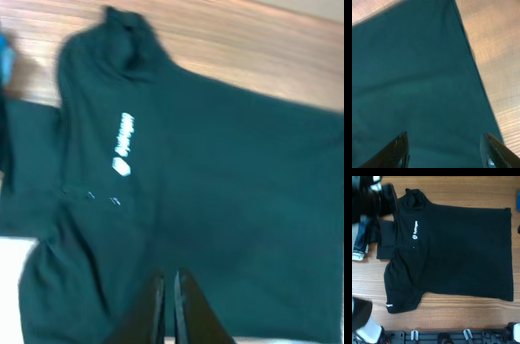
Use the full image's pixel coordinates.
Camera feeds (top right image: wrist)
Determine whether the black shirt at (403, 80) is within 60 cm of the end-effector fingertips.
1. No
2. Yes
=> 2. Yes
